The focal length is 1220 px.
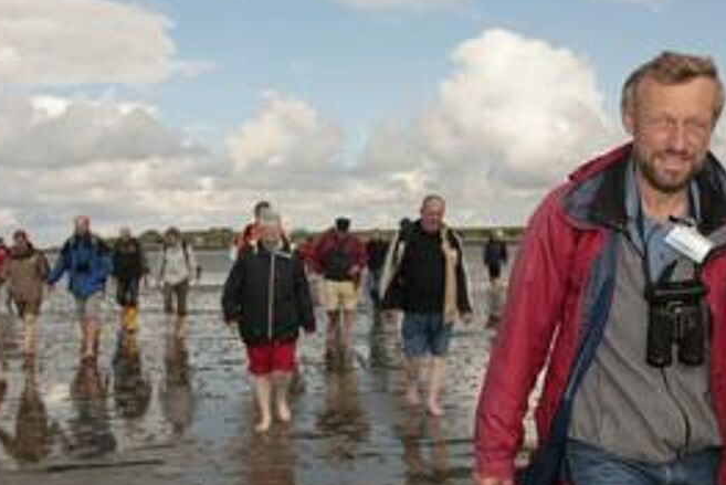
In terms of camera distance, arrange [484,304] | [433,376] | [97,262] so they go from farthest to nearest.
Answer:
[484,304]
[97,262]
[433,376]

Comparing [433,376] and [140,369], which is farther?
[140,369]

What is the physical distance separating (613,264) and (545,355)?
1.18 feet

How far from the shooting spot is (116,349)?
2006 cm

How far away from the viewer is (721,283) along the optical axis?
3703 mm

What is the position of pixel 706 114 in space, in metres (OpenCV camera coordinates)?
(1.06, -0.39, 3.75)

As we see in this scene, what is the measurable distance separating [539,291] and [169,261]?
20.7 m

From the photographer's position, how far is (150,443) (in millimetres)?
10841

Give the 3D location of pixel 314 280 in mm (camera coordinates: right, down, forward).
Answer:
(-1100, 852, 27551)

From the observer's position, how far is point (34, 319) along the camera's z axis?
19.1 m

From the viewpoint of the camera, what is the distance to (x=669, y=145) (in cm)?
373

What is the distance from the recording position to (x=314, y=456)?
9.96 metres

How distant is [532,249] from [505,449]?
62 centimetres

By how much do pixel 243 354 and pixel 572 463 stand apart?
606 inches

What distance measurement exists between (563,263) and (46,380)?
13.1 metres

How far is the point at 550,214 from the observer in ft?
12.4

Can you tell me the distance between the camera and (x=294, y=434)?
11114 mm

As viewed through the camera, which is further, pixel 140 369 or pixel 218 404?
pixel 140 369

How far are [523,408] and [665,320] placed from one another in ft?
1.70

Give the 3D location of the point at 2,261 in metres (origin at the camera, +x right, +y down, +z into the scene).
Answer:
(-8.58, 0.45, 29.10)

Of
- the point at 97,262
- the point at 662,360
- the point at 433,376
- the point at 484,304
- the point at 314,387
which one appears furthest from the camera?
the point at 484,304

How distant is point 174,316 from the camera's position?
28102 millimetres

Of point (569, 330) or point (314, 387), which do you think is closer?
point (569, 330)
